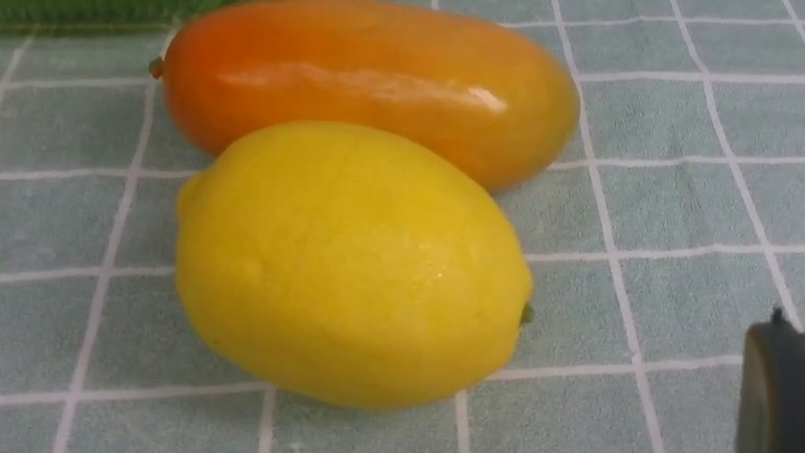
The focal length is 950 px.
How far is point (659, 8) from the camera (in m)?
0.380
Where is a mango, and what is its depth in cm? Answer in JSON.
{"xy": [369, 83], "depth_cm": 25.1}
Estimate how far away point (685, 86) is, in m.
0.345
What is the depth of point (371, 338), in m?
0.202
